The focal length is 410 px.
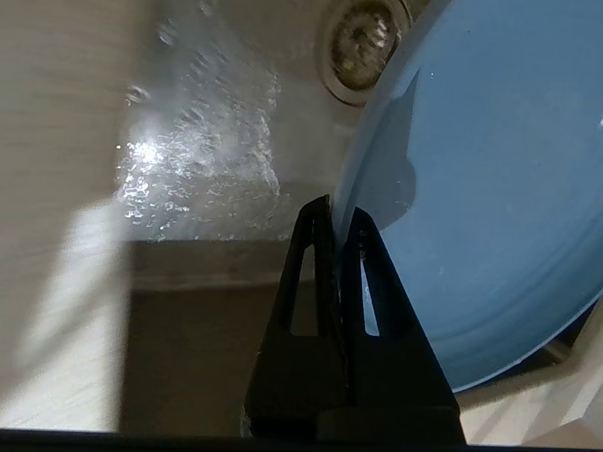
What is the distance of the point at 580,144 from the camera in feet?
0.555

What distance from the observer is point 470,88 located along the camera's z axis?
13.4cm

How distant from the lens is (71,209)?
146 mm

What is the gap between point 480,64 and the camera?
0.427ft

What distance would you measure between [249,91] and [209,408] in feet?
0.900

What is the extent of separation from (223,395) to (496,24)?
0.305m

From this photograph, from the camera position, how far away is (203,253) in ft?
1.357

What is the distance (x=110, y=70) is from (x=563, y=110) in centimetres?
16.5

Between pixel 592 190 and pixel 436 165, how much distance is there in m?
0.093

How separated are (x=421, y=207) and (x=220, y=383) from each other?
25.3 cm

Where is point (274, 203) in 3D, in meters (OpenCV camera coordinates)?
(-0.030, -0.025, 0.438)

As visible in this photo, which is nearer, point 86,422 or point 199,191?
point 86,422

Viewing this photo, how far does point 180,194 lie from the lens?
379 mm

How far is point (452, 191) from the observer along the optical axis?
6.11 inches

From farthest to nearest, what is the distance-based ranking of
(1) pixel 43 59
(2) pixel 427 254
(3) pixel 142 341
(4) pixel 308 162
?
(4) pixel 308 162 → (3) pixel 142 341 → (2) pixel 427 254 → (1) pixel 43 59

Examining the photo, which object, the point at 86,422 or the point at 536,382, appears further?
the point at 536,382

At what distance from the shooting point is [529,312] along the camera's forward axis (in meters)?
0.197

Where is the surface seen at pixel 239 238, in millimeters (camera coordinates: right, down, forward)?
(-66, 13, 431)

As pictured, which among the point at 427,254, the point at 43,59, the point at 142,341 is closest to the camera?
the point at 43,59

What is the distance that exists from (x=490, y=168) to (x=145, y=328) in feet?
1.029

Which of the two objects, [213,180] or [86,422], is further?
[213,180]

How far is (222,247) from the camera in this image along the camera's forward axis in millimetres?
423

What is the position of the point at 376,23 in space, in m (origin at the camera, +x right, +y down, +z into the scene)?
(0.077, -0.209, 0.423)
